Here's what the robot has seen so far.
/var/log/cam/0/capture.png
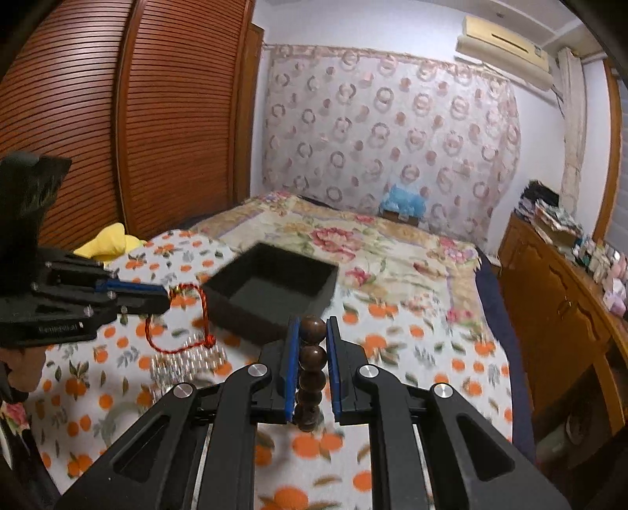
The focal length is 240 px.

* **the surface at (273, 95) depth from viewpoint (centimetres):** 187.4
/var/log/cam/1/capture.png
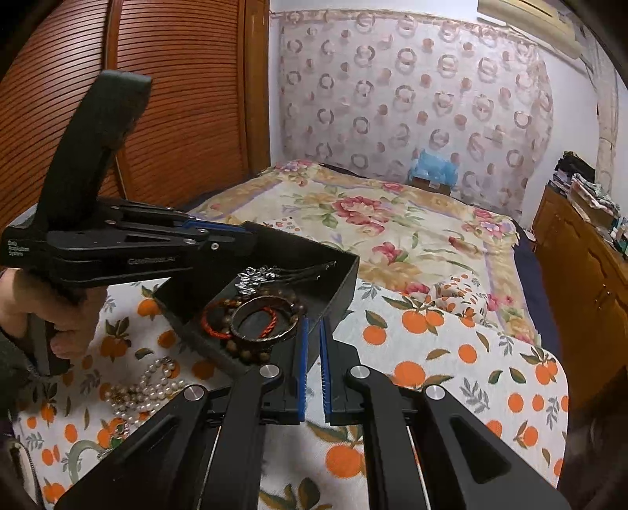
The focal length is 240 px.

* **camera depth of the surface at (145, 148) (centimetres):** 68.3
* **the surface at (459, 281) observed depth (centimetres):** 56.0
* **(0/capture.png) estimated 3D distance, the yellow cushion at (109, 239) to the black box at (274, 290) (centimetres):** 59.4
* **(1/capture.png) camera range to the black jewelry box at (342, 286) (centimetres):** 17.4
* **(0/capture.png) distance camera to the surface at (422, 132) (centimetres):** 161.5
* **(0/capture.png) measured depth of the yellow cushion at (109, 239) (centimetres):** 53.4
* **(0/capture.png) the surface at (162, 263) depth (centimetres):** 37.9
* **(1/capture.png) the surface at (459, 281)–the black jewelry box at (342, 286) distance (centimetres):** 53.6
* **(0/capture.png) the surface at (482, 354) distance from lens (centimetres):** 26.1
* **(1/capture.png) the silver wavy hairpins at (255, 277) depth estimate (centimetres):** 23.5
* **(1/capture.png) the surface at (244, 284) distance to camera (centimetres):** 22.7
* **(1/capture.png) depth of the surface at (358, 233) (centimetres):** 86.1
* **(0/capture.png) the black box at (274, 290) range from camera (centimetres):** 35.2
